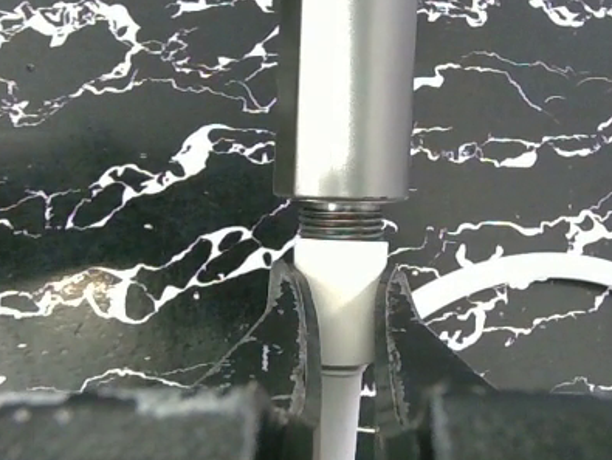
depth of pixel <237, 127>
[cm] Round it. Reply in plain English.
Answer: The depth is 31 centimetres.
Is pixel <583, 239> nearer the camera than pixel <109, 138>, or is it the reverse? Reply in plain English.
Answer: pixel <109, 138>
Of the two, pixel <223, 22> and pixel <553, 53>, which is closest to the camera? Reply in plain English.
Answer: Pixel <223, 22> is nearer the lens.
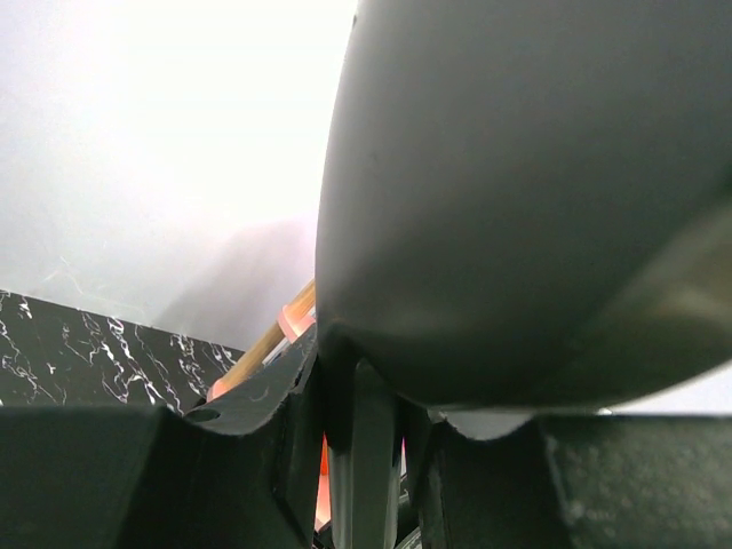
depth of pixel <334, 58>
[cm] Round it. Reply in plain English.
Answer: The depth is 64 centimetres.
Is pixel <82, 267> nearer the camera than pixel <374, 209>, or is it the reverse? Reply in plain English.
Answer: pixel <374, 209>
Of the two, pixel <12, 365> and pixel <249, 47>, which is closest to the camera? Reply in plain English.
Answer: Pixel <12, 365> is nearer the lens.
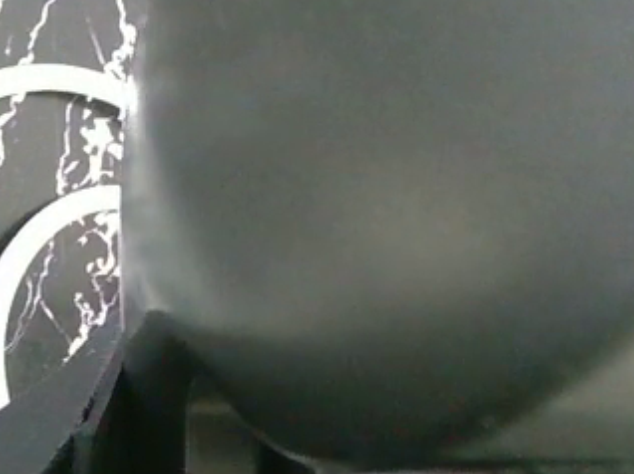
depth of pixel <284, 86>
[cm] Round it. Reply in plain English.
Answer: The depth is 7 centimetres.
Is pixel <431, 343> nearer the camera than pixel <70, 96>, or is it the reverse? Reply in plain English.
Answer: pixel <431, 343>
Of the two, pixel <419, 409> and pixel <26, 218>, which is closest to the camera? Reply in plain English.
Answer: Pixel <419, 409> is nearer the lens.
